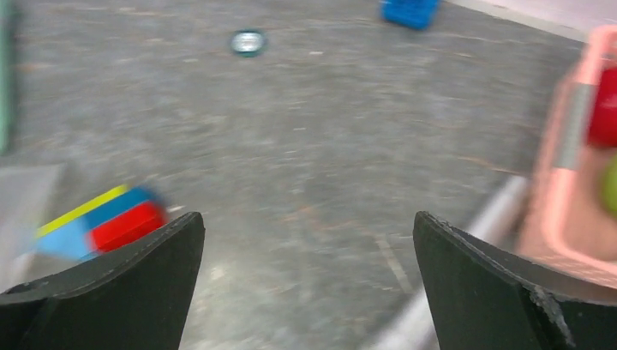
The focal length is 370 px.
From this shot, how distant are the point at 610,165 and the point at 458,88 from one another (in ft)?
0.507

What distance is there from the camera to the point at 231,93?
0.420 meters

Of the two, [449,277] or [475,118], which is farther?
[475,118]

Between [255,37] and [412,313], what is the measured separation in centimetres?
34.2

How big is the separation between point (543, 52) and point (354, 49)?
8.22 inches

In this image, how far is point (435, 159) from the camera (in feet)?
1.237

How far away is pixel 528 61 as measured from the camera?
1.321 feet

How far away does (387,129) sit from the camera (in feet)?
1.283

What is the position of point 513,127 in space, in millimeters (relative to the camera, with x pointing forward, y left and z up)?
(381, -213, 49)

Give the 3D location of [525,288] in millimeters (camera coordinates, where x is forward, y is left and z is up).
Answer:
(73, -44, -23)

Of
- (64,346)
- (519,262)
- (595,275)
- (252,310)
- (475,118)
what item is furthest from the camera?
(475,118)

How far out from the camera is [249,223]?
1.223 ft

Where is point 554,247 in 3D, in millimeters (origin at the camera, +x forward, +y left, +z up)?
(265, -179, -53)

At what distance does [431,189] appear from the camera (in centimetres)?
36.8

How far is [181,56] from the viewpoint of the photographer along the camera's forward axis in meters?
0.441

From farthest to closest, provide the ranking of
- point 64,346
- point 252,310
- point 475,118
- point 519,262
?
point 475,118 → point 252,310 → point 519,262 → point 64,346

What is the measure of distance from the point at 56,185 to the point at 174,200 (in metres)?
0.136

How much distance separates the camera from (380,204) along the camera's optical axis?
36.7cm

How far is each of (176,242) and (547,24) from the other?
47.5 centimetres

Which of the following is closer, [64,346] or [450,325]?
[64,346]

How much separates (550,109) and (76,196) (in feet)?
1.678

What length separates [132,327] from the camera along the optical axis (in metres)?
0.091

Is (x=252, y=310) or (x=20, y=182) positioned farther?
(x=20, y=182)
